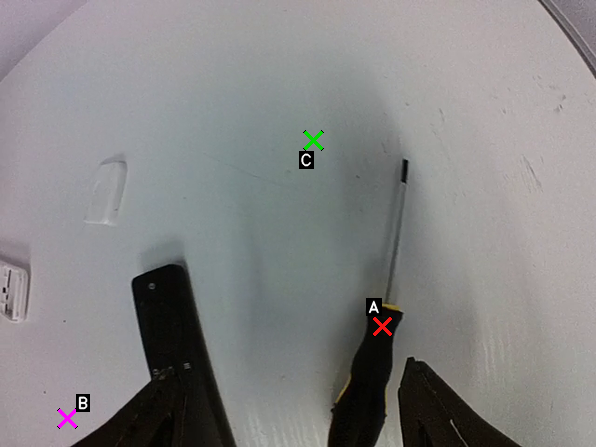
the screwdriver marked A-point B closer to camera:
the screwdriver marked A
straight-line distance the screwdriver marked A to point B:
265mm
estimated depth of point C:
181mm
